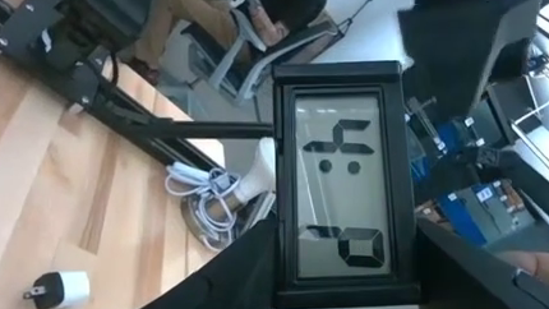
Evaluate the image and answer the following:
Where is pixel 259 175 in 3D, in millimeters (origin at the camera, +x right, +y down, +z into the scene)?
(-20, 31, 616)

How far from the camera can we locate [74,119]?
570mm

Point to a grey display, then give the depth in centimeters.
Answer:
[345,189], 10.4 centimeters

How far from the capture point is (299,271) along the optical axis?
0.322 ft

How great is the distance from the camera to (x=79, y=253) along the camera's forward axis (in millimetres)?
451

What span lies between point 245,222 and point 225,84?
1832mm

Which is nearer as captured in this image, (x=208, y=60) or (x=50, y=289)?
(x=50, y=289)

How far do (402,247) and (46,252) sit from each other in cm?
41.8

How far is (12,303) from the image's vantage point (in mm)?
367

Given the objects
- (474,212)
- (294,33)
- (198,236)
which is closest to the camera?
(198,236)

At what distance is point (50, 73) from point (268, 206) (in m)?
0.368

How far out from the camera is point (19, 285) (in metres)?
0.382

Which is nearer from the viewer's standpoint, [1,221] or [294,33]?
[1,221]

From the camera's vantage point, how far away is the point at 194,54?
2357 millimetres

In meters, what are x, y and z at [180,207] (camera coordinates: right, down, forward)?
(-0.142, 0.082, 0.647)

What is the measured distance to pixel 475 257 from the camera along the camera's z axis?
0.253ft

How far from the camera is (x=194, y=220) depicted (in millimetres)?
640
